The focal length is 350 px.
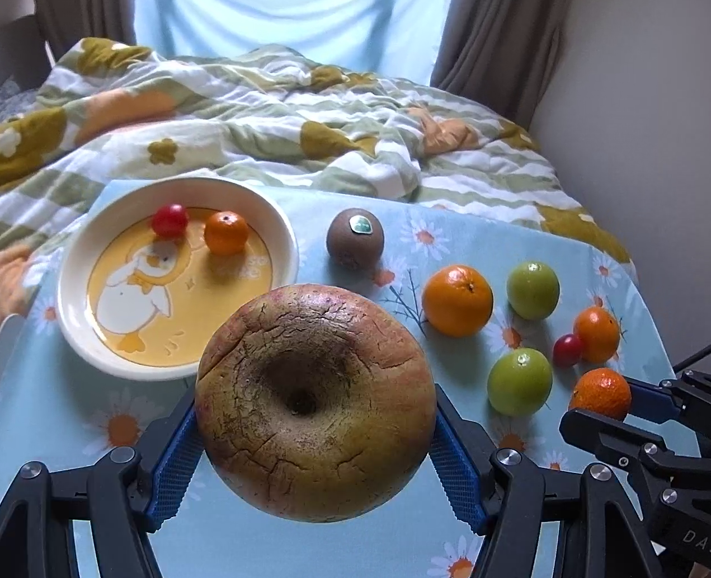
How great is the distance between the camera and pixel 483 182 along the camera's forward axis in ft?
2.625

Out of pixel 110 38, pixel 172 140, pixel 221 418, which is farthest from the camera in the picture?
pixel 110 38

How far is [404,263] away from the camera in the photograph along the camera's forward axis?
1.054 ft

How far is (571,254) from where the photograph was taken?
0.399 m

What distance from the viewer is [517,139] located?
0.999m

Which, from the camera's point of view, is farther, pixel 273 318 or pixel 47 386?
pixel 47 386

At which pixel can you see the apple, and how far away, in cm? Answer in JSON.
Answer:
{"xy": [315, 403], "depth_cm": 8.2}

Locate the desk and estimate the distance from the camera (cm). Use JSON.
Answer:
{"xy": [264, 559], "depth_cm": 15.7}

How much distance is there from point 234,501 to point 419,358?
169 millimetres

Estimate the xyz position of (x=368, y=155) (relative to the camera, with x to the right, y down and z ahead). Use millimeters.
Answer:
(29, -260, 641)

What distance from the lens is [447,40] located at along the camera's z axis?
109.7cm

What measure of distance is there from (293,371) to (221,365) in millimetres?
20

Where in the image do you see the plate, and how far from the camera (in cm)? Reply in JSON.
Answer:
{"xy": [96, 347], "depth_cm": 19.0}

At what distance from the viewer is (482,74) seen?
3.799 ft

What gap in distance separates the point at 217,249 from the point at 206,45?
1428mm

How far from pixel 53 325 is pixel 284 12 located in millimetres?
1451

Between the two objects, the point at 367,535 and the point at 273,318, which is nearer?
the point at 273,318

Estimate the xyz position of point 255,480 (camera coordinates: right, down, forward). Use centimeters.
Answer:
(-2.3, 4.7, 7.2)

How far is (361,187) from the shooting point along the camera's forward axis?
0.559 meters

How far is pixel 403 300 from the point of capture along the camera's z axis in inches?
11.65
